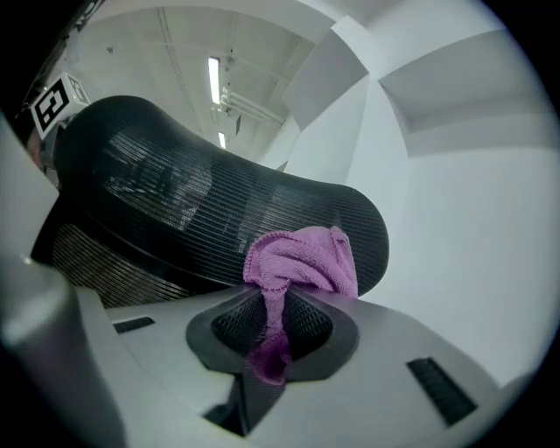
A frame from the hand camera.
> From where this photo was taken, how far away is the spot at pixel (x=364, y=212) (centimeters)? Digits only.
12.5
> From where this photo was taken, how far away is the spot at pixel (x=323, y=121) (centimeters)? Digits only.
35.2
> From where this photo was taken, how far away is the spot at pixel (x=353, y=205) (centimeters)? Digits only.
13.0
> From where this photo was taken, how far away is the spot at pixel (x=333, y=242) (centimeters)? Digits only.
10.3
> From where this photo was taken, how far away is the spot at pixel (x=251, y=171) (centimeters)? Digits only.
11.8
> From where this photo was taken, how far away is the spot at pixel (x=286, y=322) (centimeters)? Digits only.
9.1
